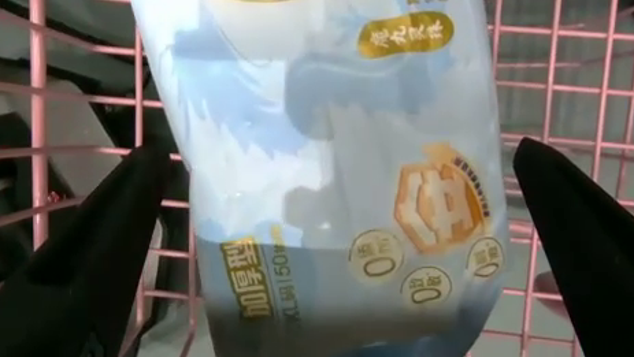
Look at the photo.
The 3D distance between the surface at (359, 189) and the surface at (280, 45) comes to 34 mm.
Of the surface at (7, 106) and the surface at (359, 189), the one with the larger depth is the surface at (7, 106).
In camera coordinates, the surface at (177, 37) has a depth of 92 mm.
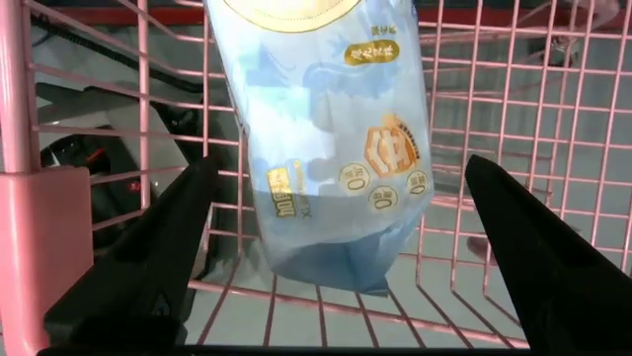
The 3D distance between the pack at (336, 148) and the surface at (366, 153) comes to 11 mm.
Of the surface at (178, 148) and the surface at (340, 218), the one with the larger depth is the surface at (178, 148).
In camera coordinates, the surface at (71, 247) has a depth of 137 mm.
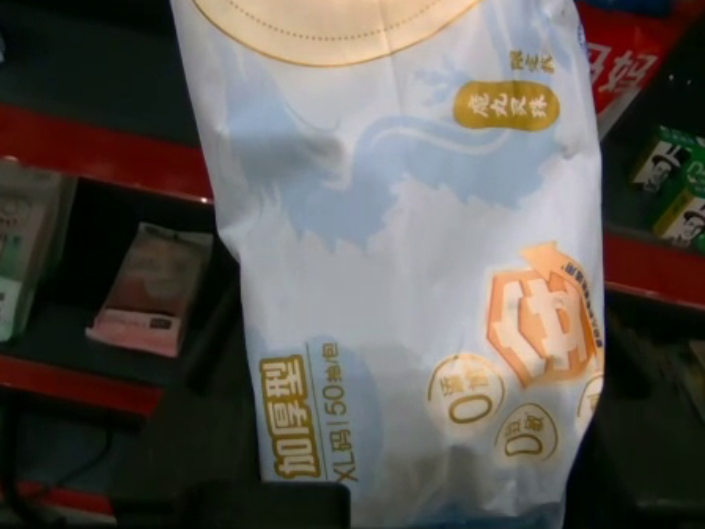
The 3D distance between the surface at (41, 224) and the small pink pouch at (155, 284) comes to 171 mm.
Of the small pink pouch at (155, 284) and the surface at (660, 254), the one with the larger depth is the small pink pouch at (155, 284).
In camera coordinates, the surface at (701, 244) has a depth of 373 mm.
